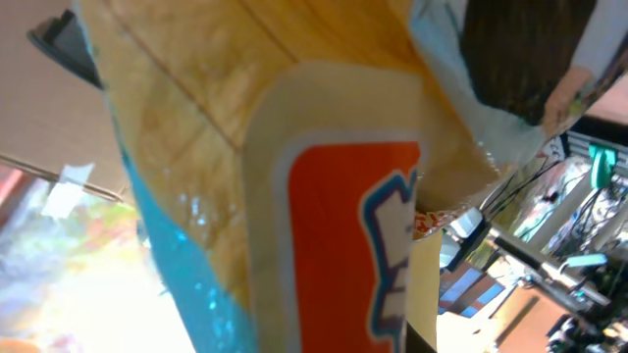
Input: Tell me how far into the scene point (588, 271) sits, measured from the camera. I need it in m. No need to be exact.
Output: Roughly 1.10 m from the viewpoint.
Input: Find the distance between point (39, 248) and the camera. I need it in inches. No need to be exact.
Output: I'd estimate 30 in.
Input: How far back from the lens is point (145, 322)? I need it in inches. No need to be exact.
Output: The camera is 40 in from point (145, 322).
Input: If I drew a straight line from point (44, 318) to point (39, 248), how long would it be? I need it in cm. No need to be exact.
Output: Roughly 21 cm in a straight line.
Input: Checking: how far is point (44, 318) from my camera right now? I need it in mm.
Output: About 825 mm.
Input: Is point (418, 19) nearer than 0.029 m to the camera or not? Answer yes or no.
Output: No.
